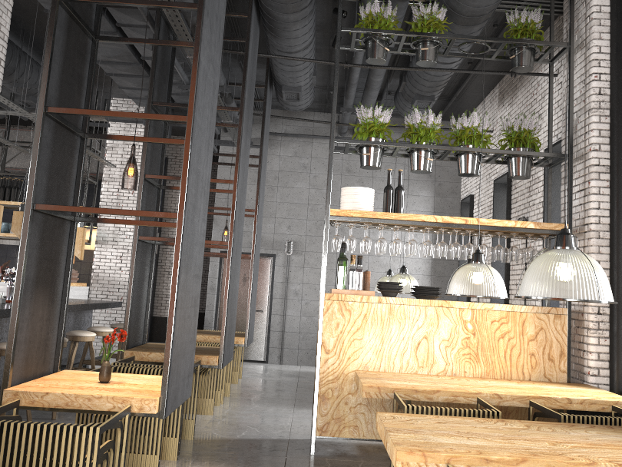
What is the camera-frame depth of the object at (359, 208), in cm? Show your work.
Edge pixels: (340, 207), (373, 207)
Actual span across the view ≈ 33.3 cm
Span in the image = 373 - 340 = 33 px
Focal length ≈ 680 px
Distance = focal length * actual span / span in the image = 680 * 33.3 / 33 = 686.2 cm
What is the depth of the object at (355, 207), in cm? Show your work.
Edge pixels: (340, 206), (374, 207)
Actual span across the view ≈ 33.6 cm
Span in the image = sqrt((374 - 340)^2 + (207 - 206)^2) = 34 px
Distance = focal length * actual span / span in the image = 680 * 33.6 / 34 = 672.0 cm
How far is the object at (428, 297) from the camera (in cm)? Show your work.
Edge pixels: (414, 297), (440, 297)
Actual span across the view ≈ 24.9 cm
Span in the image = 440 - 414 = 26 px
Distance = focal length * actual span / span in the image = 680 * 24.9 / 26 = 651.2 cm
